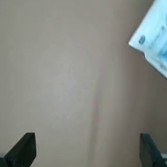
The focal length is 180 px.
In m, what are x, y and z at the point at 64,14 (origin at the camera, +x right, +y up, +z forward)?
(-0.055, 0.207, 0.530)

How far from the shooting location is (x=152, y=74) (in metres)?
0.550

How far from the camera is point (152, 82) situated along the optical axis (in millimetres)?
556

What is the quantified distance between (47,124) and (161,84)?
0.406 m

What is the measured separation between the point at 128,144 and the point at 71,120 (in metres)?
0.215

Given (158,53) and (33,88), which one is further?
(33,88)

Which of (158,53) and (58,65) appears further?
(58,65)

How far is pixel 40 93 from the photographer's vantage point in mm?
605

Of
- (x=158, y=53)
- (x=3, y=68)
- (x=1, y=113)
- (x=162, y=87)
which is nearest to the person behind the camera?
(x=158, y=53)

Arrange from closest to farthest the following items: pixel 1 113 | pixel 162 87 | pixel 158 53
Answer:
pixel 158 53 → pixel 162 87 → pixel 1 113

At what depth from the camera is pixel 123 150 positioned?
63.0cm

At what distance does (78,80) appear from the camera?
580mm

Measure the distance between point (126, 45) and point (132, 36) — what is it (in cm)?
3.2

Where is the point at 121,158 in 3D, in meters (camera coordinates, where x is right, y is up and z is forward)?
(0.136, -0.270, 0.639)

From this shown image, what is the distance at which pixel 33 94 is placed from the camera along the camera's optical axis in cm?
60.8

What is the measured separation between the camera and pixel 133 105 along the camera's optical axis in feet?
1.912

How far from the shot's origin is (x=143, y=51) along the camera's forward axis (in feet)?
1.743

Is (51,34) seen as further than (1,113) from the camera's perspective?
No

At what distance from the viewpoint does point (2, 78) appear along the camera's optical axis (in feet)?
1.986

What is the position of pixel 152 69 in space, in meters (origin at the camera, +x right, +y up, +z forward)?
(0.216, 0.045, 0.545)

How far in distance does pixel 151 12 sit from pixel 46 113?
0.462 meters

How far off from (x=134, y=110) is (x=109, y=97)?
96 millimetres

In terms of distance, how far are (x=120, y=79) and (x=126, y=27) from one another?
0.534 feet
